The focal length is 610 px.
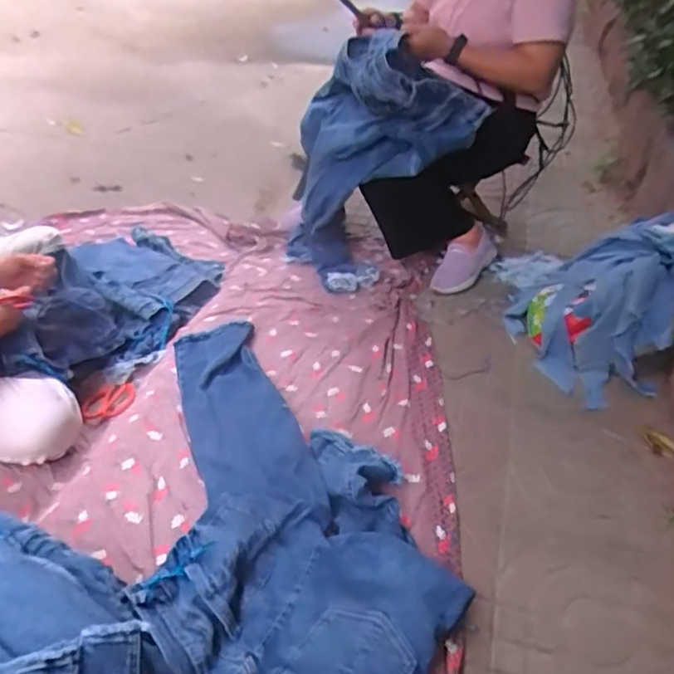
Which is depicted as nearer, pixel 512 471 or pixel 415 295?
pixel 512 471

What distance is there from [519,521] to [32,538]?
0.735 meters

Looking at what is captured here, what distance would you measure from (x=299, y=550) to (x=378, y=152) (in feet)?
2.975

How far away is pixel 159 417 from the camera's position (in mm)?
1152

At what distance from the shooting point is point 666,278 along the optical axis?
1.243 m

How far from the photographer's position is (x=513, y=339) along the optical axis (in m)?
1.433

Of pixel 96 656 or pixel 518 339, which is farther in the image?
pixel 518 339

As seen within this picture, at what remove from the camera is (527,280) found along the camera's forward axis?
1.616 metres

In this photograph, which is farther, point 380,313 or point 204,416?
point 380,313

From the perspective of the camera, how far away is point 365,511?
0.962 meters

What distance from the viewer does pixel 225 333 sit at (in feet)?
4.325

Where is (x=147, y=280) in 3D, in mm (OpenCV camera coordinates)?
(-463, -137, 1497)

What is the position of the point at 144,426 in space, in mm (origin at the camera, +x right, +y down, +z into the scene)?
(-354, 165, 1131)

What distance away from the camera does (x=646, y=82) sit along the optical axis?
2304 millimetres

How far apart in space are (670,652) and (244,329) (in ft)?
3.036

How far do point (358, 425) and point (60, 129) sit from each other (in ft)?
6.027

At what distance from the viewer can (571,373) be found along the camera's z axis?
4.259 feet

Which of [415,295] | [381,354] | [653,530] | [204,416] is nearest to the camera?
[653,530]

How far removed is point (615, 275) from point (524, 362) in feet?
0.854

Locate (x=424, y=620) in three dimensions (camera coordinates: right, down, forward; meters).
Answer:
(0.117, 0.379, 0.821)

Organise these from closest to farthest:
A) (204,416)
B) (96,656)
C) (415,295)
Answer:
(96,656), (204,416), (415,295)

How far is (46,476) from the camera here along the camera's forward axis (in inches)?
44.00

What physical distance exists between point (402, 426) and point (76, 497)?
58.1cm
